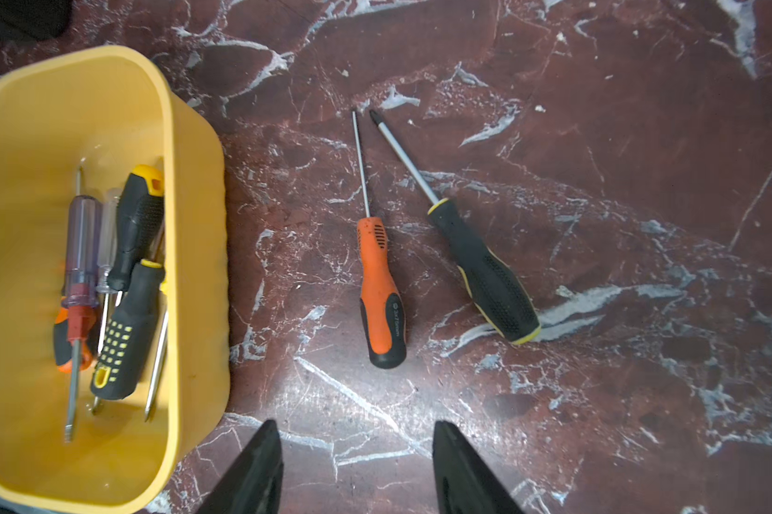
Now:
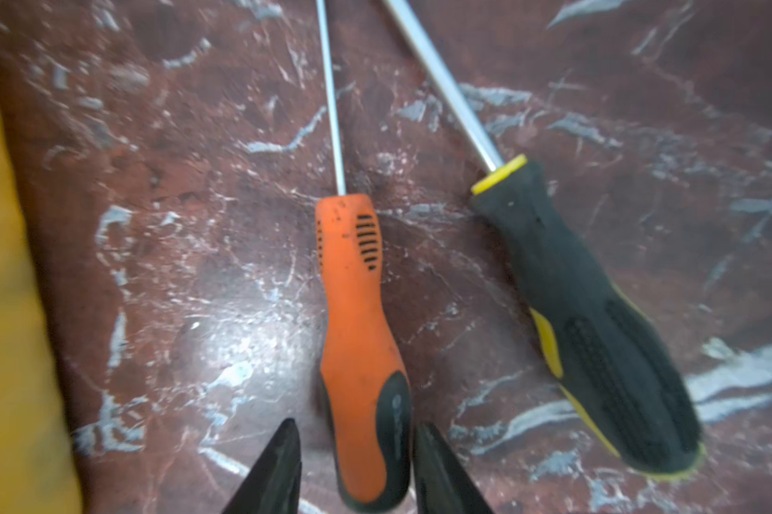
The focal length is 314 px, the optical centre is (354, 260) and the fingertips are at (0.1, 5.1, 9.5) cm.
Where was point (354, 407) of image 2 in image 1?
[375, 304]
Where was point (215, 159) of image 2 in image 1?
[314, 206]
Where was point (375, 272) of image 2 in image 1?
[383, 249]
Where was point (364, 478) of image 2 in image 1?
[378, 341]
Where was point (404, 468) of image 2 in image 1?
[402, 344]
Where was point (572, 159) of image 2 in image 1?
[476, 200]
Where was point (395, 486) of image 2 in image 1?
[397, 350]
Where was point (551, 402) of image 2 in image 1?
[481, 324]
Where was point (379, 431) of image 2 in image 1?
[387, 317]
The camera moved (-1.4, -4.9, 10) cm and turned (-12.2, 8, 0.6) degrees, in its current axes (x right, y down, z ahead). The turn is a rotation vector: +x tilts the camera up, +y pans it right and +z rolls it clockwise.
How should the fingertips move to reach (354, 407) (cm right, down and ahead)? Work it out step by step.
In image 1: (375, 304)
Lens distortion: small
Corrected for the turn = (375, 304) rotated by (12.2, -8, -0.6) degrees = (331, 237)
Shift in y = 237 - 407 = -170 px
Pixels from centre = 237 - 260 = -23 px
Depth = (focal length * move down - pixels from centre * move ahead) / shift = (314 * (-4.9) - (-23) * 10) / (-170) = (-1538.6 - (-230)) / (-170) = -1308.6 / (-170) = 7.7 cm
Right of the camera ≈ 0.0 cm
Down from the camera ≈ 3.4 cm
Offset = (right, down, depth) - fingertips = (0.0, 3.4, 7.7) - (0.1, 5.1, 9.5) = (-0.1, -1.7, -1.8) cm
Is that point where the fingertips would close? no
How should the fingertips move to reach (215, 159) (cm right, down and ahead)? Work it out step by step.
In image 1: (314, 206)
Lens distortion: small
Corrected for the turn = (314, 206) rotated by (12.2, -8, -0.6) degrees = (263, 131)
Shift in x = 263 - 215 = 48 px
Pixels from centre = 263 - 354 = -91 px
Depth = (focal length * move right - pixels from centre * move ahead) / shift = (314 * (-1.4) - (-91) * 10) / 48 = (-439.6 - (-910)) / 48 = 470.4 / 48 = 9.8 cm
Right of the camera ≈ -4.3 cm
Down from the camera ≈ -2.9 cm
Offset = (right, down, depth) - fingertips = (-4.3, -2.9, 9.8) - (0.1, 5.1, 9.5) = (-4.4, -8.0, 0.3) cm
Is that point where the fingertips would close? no
